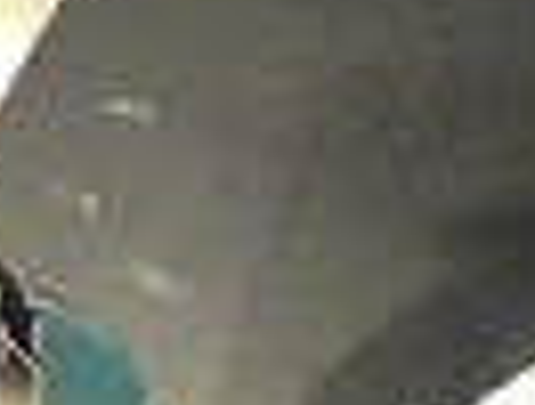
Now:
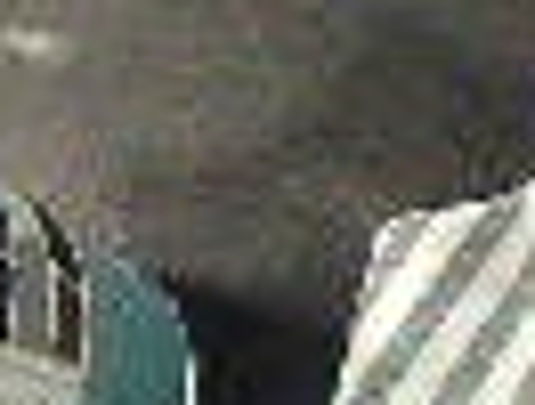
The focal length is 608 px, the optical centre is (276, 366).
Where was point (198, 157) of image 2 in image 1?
[299, 380]
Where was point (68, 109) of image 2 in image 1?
[204, 341]
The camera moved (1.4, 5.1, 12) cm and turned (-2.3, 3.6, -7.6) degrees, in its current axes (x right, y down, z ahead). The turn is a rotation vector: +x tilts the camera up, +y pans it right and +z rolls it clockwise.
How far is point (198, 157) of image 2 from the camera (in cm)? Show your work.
Same point in image 1: (299, 380)
Lens distortion: too large to triangulate
Depth ≈ 15.6 cm
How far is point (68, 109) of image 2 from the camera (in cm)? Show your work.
Same point in image 1: (204, 341)
Lens distortion: too large to triangulate
Depth ≈ 17.8 cm
